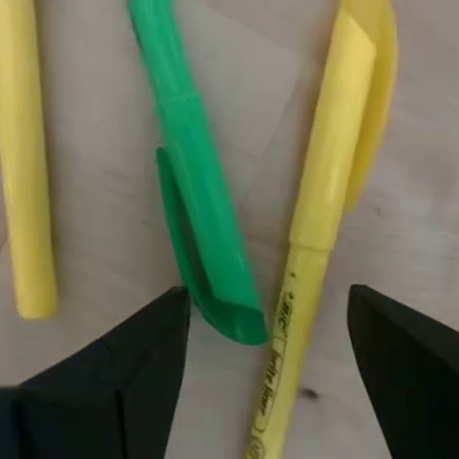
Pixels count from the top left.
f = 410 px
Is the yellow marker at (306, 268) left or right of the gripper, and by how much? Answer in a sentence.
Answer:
The lateral offset of the yellow marker at (306, 268) from the gripper fingertips is 1.0 cm right.
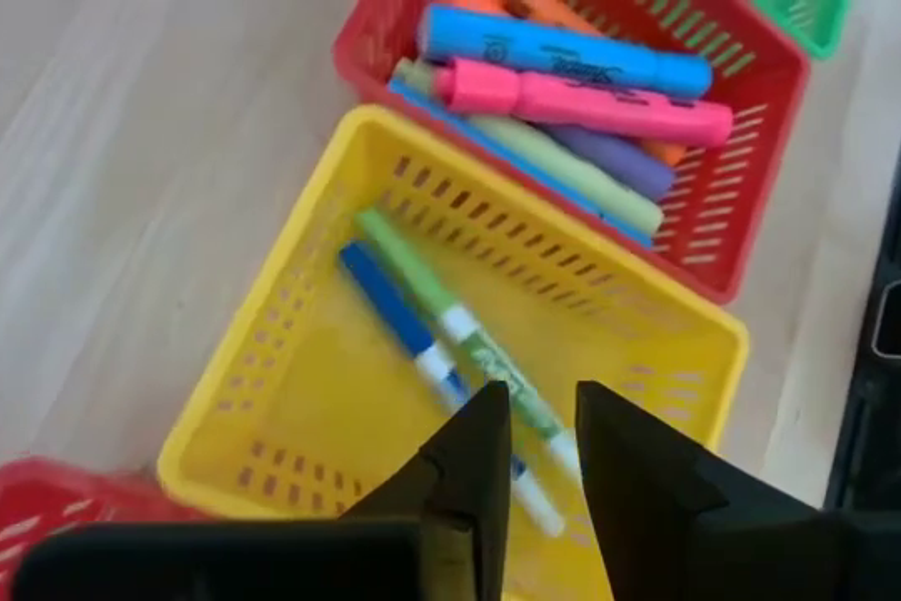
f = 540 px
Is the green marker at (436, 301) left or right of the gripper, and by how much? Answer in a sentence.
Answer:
The lateral offset of the green marker at (436, 301) from the gripper fingertips is 2.8 cm left.
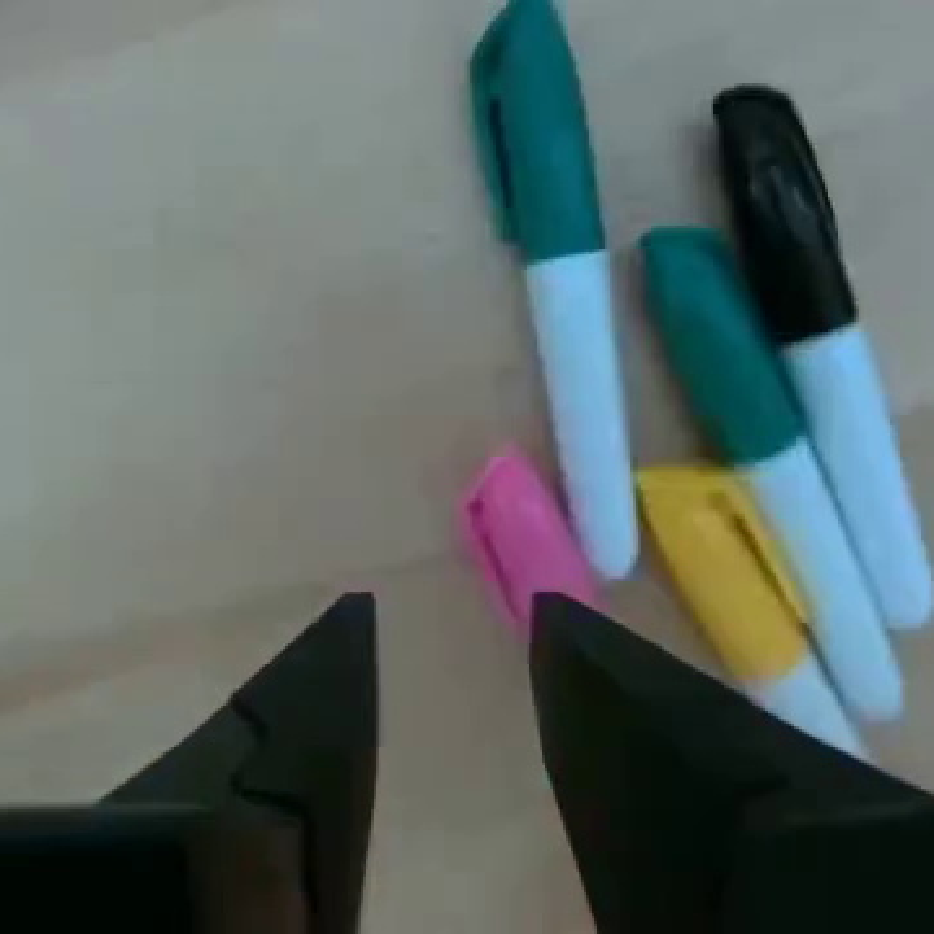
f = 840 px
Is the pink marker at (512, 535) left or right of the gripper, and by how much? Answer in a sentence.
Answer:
The lateral offset of the pink marker at (512, 535) from the gripper fingertips is 1.4 cm right.
